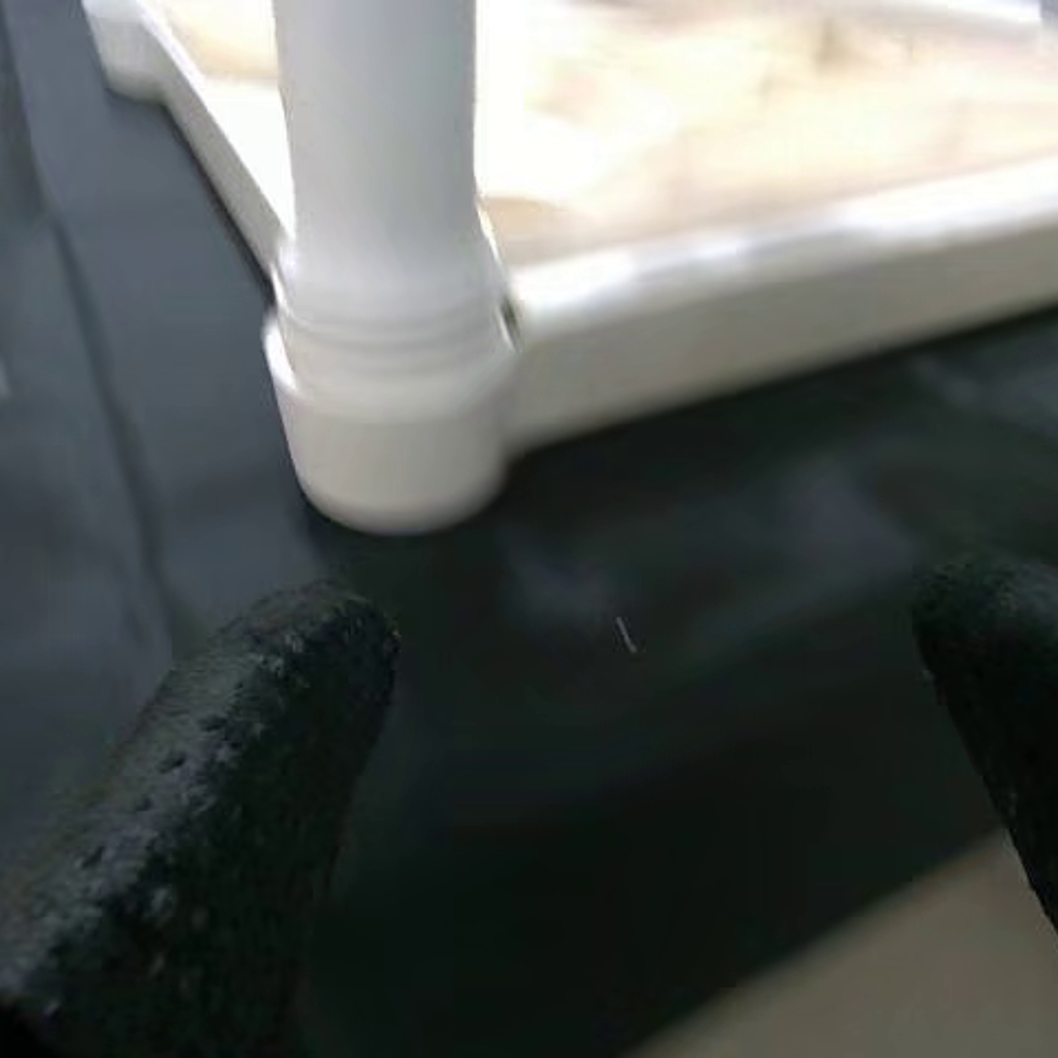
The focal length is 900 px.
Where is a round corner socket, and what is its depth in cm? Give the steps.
Pixel: (397, 446)
Endpoints: (285, 424), (505, 435)
Apparent size = √((505 − 285)² + (435 − 424)²) = 220 px
True size ≈ 4.9 cm
Depth = focal length × true size / apparent size = 900 × 4.9 / 220 = 20.0 cm
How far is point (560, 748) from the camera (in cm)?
17.8
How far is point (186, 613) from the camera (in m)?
0.187
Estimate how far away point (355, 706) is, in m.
0.090
